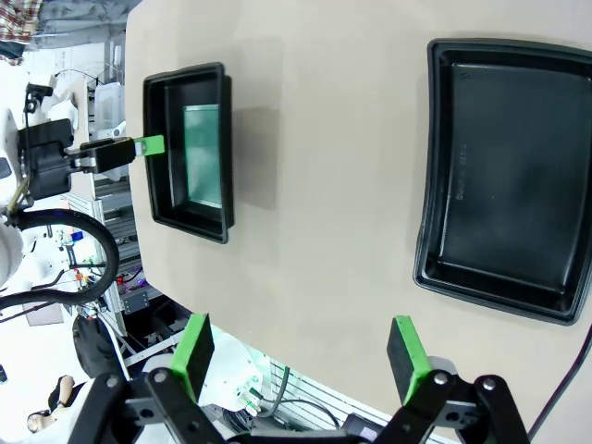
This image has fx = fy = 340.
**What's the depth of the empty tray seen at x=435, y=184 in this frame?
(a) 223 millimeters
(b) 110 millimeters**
(a)

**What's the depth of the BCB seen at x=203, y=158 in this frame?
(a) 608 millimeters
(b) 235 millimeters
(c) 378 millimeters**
(c)

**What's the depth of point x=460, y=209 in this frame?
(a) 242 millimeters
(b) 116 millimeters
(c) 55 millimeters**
(a)

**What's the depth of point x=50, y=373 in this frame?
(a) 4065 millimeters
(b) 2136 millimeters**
(b)

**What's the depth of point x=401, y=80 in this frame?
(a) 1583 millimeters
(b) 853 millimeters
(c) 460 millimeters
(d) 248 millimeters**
(d)

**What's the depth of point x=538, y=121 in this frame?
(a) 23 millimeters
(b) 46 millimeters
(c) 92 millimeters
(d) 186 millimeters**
(d)

